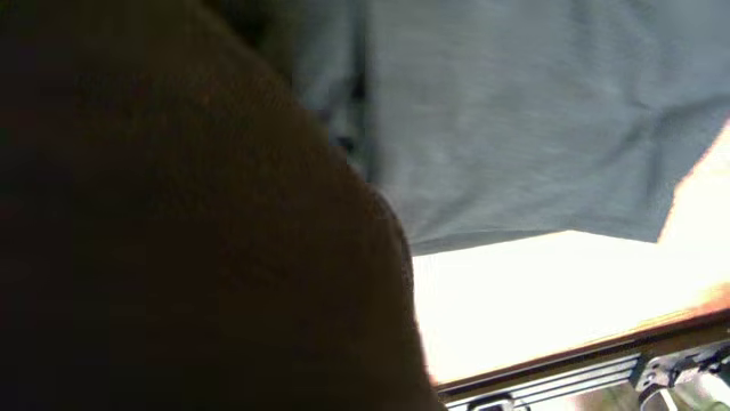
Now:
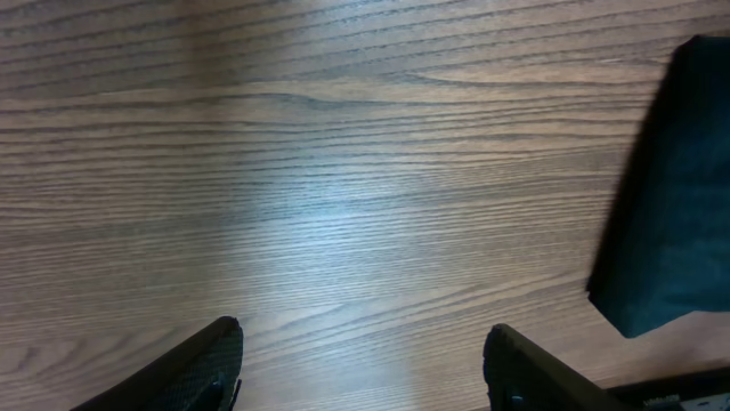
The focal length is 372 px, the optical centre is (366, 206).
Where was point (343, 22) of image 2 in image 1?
out of view
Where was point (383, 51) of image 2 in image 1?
out of view
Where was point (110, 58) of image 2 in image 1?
out of view
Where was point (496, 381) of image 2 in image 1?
on the gripper
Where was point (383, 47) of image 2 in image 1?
out of view
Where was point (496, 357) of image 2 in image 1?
on the gripper
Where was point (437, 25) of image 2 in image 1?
out of view
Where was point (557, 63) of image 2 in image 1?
out of view
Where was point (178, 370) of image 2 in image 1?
on the gripper
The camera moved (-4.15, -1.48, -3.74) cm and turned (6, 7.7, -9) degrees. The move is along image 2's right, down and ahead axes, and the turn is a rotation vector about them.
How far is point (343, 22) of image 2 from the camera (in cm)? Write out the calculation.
Match in image 1: out of view, so can't triangulate
Depth by eye ≈ 17.2 cm
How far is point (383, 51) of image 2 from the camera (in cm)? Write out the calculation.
Match in image 1: out of view, so can't triangulate
Depth by eye ≈ 18.2 cm
